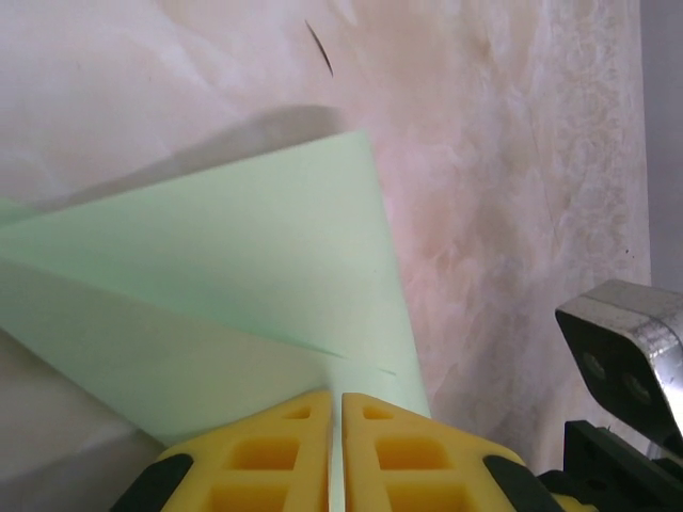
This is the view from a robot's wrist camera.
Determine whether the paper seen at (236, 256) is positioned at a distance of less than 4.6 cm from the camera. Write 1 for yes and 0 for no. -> 0
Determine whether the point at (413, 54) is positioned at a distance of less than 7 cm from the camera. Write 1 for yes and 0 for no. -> 0
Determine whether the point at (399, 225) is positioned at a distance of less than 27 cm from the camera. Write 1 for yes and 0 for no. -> 1
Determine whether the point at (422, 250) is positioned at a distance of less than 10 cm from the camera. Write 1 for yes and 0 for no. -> 0
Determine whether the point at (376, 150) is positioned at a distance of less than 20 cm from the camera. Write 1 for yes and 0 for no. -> 1
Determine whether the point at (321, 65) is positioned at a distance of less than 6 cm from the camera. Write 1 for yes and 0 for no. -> 0
